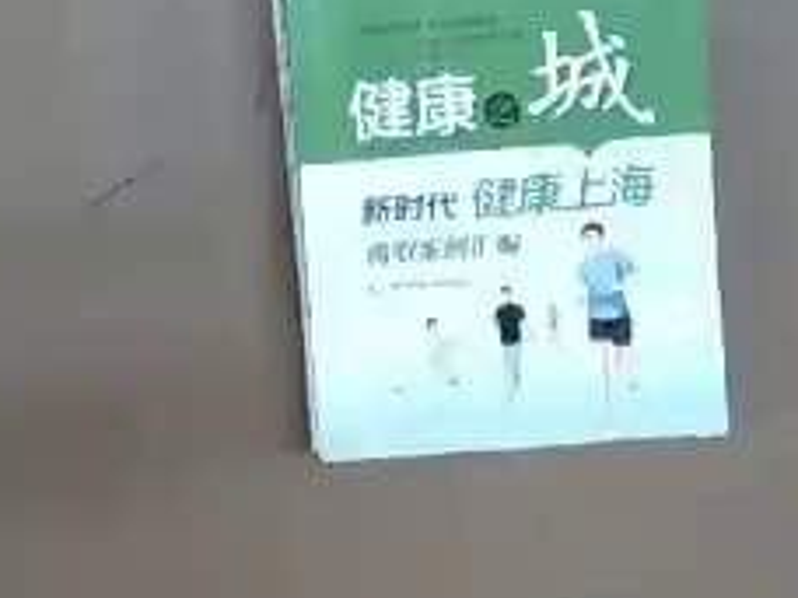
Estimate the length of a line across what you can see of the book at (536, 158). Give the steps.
Real size ≈ 17.5 cm
Endpoints: (292, 175), (711, 146)
Size in pixels = √((711 − 292)² + (175 − 146)²) = 420 px
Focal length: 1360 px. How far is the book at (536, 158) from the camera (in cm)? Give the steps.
Distance from the camera = focal length × real size ÷ size in pixels = 1360 × 17.5 ÷ 420 = 56.7 cm
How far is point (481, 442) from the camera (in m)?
0.573
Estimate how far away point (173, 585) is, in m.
0.621
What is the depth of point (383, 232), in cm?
56.6
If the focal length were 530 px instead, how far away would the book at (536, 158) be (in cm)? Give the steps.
Distance from the camera = focal length × real size ÷ size in pixels = 530 × 17.5 ÷ 420 = 22.1 cm
